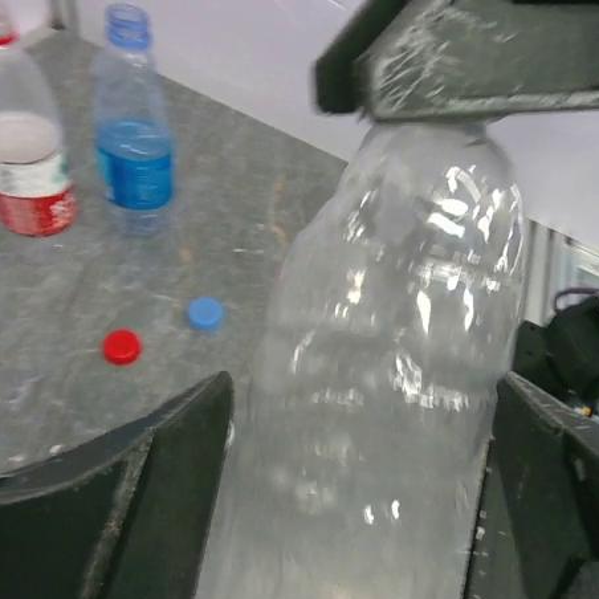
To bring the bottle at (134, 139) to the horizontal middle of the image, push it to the right.
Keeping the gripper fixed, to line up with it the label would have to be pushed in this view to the right.
